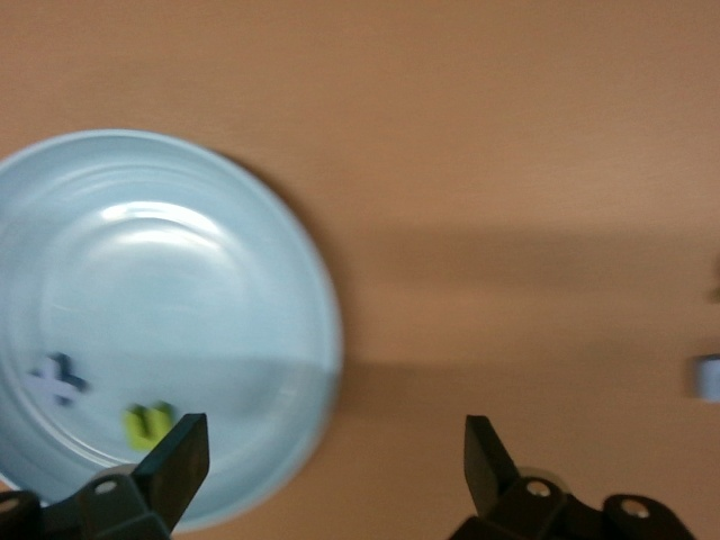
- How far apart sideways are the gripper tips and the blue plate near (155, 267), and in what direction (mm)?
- For the blue plate near (155, 267): 97 mm to the left.
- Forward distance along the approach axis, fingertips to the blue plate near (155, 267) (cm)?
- 6.5 cm forward.
